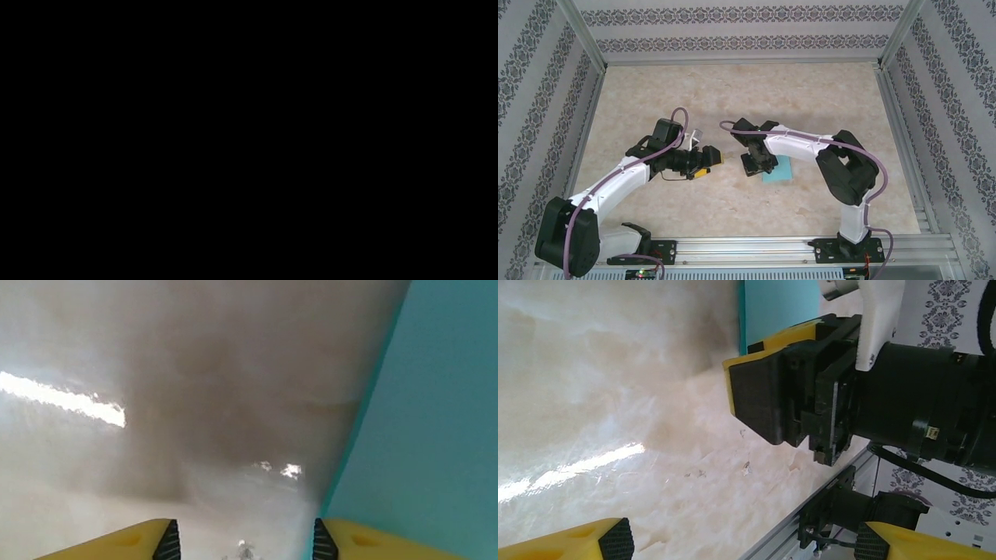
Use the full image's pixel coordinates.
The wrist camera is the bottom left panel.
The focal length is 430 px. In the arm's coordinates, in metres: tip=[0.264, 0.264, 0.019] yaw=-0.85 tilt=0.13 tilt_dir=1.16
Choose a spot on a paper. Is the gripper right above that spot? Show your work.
Paper: pixel (483, 386)
Spot straight below the gripper: (250, 507)
Error right in the picture ≈ 0.050 m
Error up in the picture ≈ 0.032 m
Picture right, in the arm's axes = (cos(yaw), sin(yaw)) = (cos(-0.85), sin(-0.85)) = (0.660, -0.751)
Picture up, in the arm's axes = (-sin(yaw), cos(yaw)) = (0.751, 0.660)
Move = error right · picture right + error up · picture up = 0.050 · (0.660, -0.751) + 0.032 · (0.751, 0.660) = (0.057, -0.016) m
New position = tip + move = (0.264, 0.264) + (0.057, -0.016) = (0.321, 0.248) m
Distance to move = √(0.057² + (-0.016)²) = 0.059 m
Lined up (within 0.02 m)? 0.059 ≥ 0.02, so no
